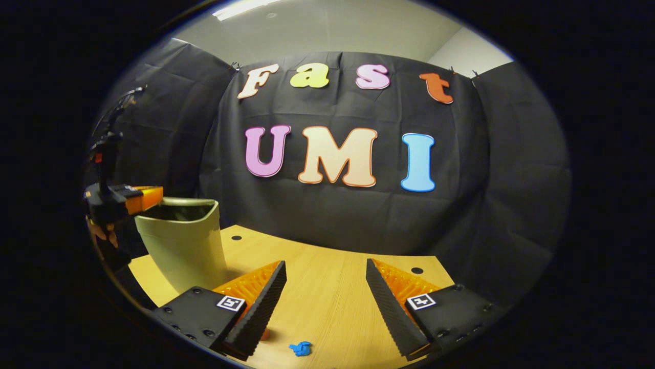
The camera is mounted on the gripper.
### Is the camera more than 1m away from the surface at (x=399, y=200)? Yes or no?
no

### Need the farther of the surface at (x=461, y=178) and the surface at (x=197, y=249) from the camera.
the surface at (x=461, y=178)

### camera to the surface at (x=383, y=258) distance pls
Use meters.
approximately 0.697m

